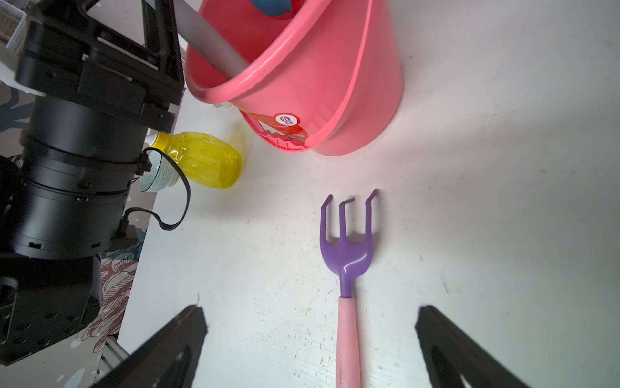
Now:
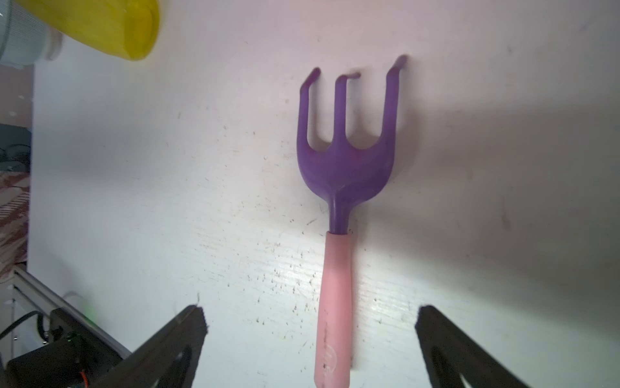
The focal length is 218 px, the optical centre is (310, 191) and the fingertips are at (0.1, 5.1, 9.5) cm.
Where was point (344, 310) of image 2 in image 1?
[353, 353]
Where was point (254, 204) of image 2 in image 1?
[293, 280]
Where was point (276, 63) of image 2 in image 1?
[308, 192]
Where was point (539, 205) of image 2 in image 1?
[461, 275]
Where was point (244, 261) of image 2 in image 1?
[286, 323]
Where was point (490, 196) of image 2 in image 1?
[434, 270]
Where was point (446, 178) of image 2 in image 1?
[408, 259]
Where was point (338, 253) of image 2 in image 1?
[347, 310]
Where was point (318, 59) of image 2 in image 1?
[331, 190]
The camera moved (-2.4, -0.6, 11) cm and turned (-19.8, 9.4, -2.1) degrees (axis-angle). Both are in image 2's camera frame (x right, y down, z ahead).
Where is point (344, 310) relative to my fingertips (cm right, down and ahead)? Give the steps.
In image 1: (353, 353)
Lens distortion: small, but non-square pixels can throw off triangulation
Depth by eye ≈ 14.4 cm
Right of the camera ≈ 2.2 cm
Down from the camera ≈ 7.3 cm
Offset = (right, down, depth) - fingertips = (2.2, 7.3, 14.4) - (0.1, 5.1, 9.5) = (2.1, 2.2, 4.9) cm
Would closing now pinch that exact spot? no
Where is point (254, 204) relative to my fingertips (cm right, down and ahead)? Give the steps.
In image 1: (293, 280)
Lens distortion: small
Without the rotation = (293, 280) rotated by (19.8, -9.4, 2.1) degrees = (257, 200)
Disparity in y = 200 - 204 = -4 px, too small to triangulate
Depth by eye ≈ 19.8 cm
Right of the camera = (x - centre x) · depth / focal length = (254 - 310) · 19.8 / 218 = -5.1 cm
Down from the camera = (y - centre y) · depth / focal length = (204 - 191) · 19.8 / 218 = 1.2 cm
Offset = (right, down, depth) - fingertips = (-5.1, 1.2, 19.8) - (0.1, 5.1, 9.5) = (-5.2, -3.9, 10.3) cm
Would closing now pinch that exact spot? no
